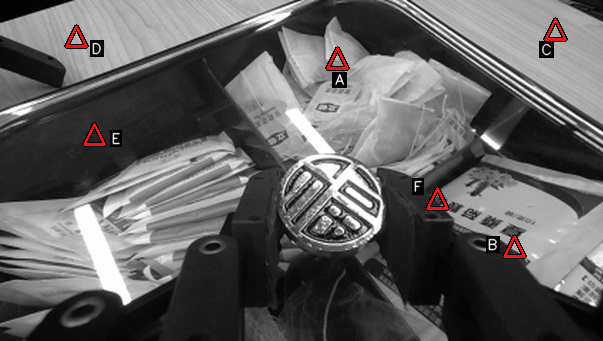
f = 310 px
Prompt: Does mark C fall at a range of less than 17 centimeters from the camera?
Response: Nope

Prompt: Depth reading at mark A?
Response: 19.1 centimeters

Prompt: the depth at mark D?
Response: 27.7 centimeters

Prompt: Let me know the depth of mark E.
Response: 16.4 centimeters

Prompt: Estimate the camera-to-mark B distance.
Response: 12.0 centimeters

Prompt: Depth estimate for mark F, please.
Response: 15.7 centimeters

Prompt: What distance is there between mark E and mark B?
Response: 20.4 centimeters

